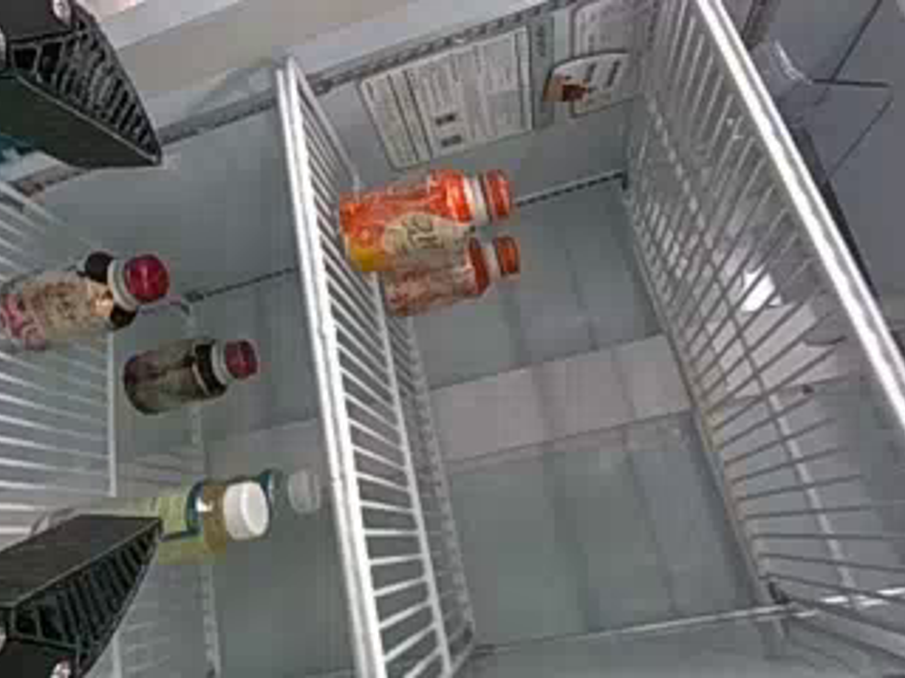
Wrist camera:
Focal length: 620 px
the bottle at x=66, y=303, width
In inches, please. Answer in a sentence.
=> I'd estimate 2.2in.
distance from camera to the bottle at x=66, y=303, in inches? Tell me briefly.
=> Looks like 18.6in.
Need the bottle at x=66, y=303's length. In inches, please. Answer in a sentence.
=> It's about 5.3in long.
